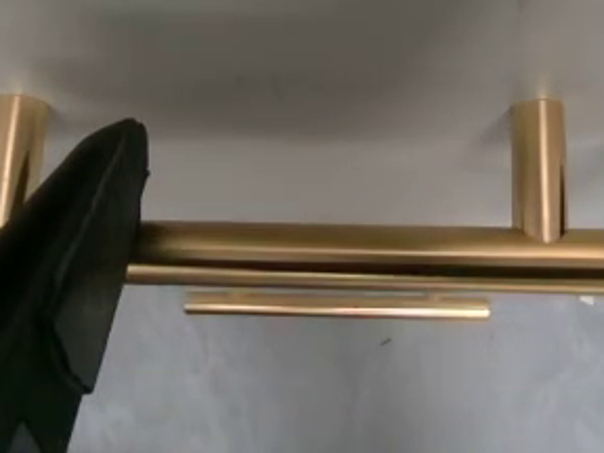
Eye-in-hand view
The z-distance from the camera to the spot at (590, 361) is 19 in.
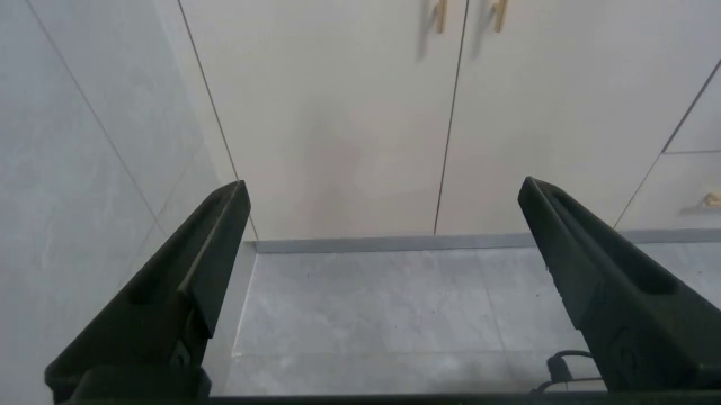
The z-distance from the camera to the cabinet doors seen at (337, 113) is 24 in.
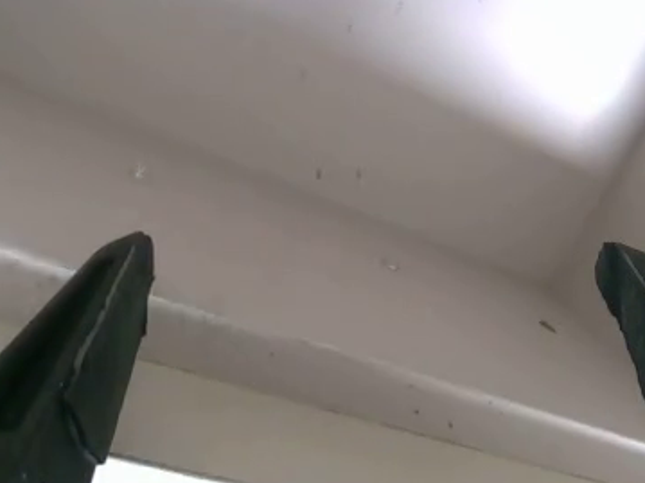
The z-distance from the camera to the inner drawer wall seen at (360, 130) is 10 in.
